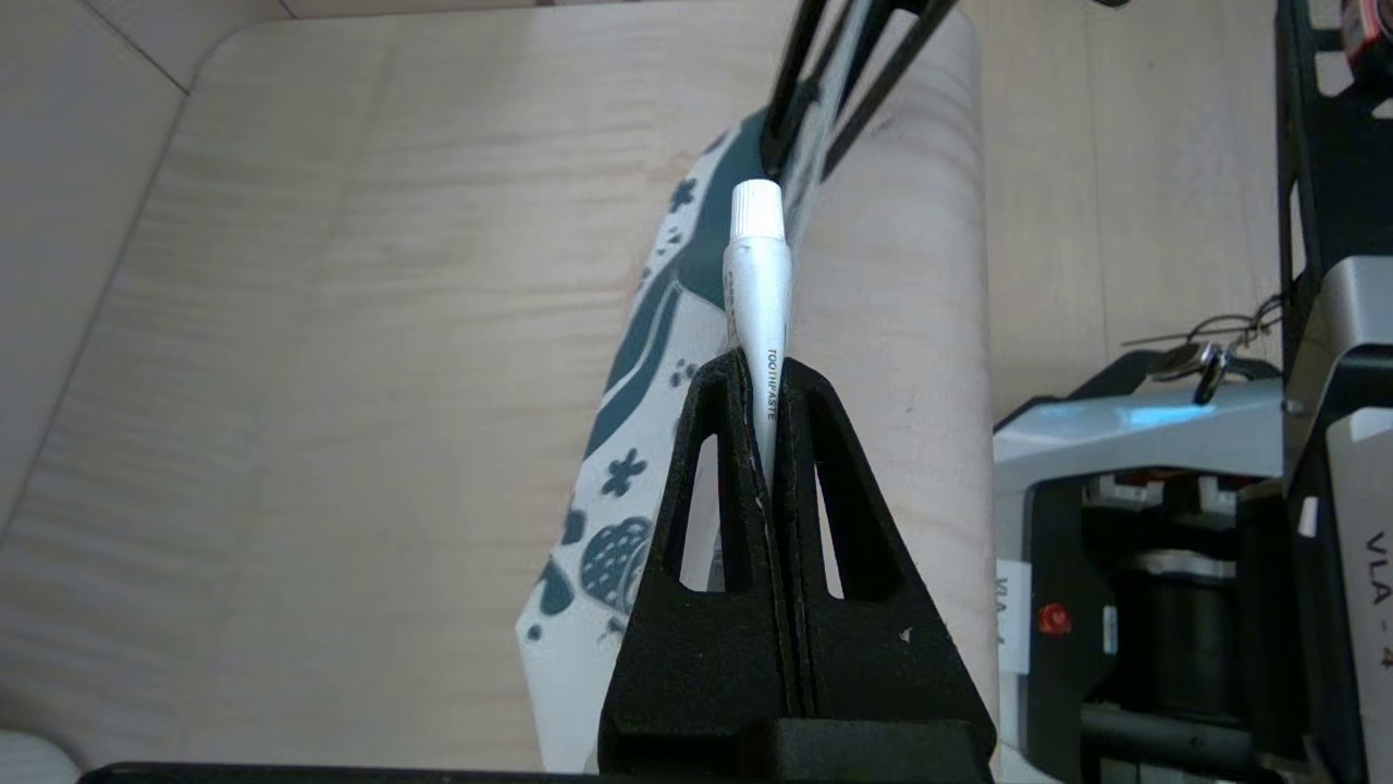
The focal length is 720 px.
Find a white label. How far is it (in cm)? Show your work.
Location: (1013, 570)
Opposite edges: (1013, 561), (1013, 673)
Apparent span = 673 − 561 = 112 px
Physical span ≈ 10.6 cm
Distance = focal length × physical span / apparent span = 720 × 10.6 / 112 = 68.1 cm
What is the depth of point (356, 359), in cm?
27.2
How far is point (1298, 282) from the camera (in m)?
0.406
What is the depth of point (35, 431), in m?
0.279
